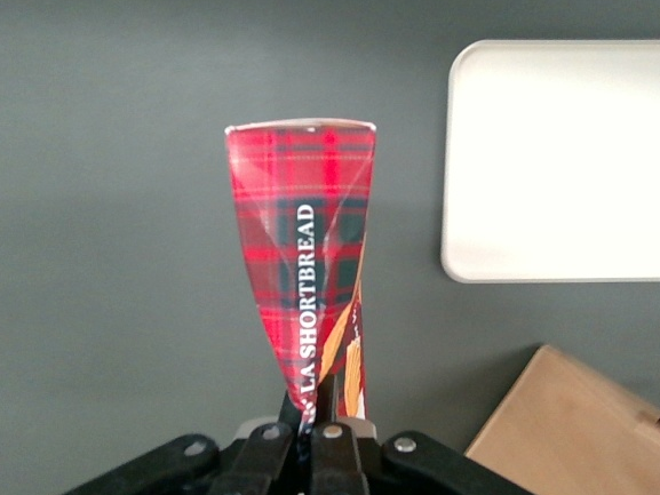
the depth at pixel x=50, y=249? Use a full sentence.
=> The distance from the camera to pixel x=50, y=249 is 53 centimeters.
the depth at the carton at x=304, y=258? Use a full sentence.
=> The distance from the camera to the carton at x=304, y=258 is 12 centimeters.
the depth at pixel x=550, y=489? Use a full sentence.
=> The distance from the camera to pixel x=550, y=489 is 42 centimeters.
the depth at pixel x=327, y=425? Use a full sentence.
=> The distance from the camera to pixel x=327, y=425 is 12 centimeters.
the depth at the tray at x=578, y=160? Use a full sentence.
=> The distance from the camera to the tray at x=578, y=160 is 50 centimeters.
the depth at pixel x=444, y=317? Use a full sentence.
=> The distance from the camera to pixel x=444, y=317 is 54 centimeters.
